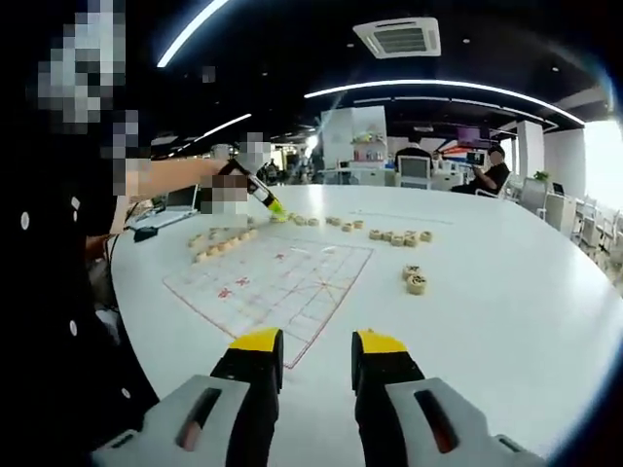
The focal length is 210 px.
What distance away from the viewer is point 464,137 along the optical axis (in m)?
2.184

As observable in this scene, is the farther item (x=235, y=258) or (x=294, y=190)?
(x=294, y=190)

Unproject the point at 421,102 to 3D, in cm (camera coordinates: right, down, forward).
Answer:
(260.2, -333.5, 392.0)

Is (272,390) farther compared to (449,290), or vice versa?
(449,290)

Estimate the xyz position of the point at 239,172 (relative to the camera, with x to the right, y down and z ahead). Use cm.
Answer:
(-17.4, -13.9, 42.3)

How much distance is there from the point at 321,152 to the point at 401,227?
4999 millimetres

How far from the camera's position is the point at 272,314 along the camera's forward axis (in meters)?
0.205

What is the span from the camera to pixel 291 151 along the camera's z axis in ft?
17.069

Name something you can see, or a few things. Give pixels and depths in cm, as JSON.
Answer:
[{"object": "chessboard", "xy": [282, 277], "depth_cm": 27.7}]

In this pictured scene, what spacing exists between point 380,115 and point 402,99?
4.231 ft

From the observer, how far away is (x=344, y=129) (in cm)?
445.3

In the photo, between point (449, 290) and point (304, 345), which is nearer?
point (304, 345)

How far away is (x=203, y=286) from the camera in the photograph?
10.17 inches

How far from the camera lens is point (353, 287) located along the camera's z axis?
244mm

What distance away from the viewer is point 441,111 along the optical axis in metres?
4.119

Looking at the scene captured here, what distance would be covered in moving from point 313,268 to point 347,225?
0.178m

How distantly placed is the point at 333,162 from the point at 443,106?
11.274 ft

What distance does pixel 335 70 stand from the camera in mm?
2773
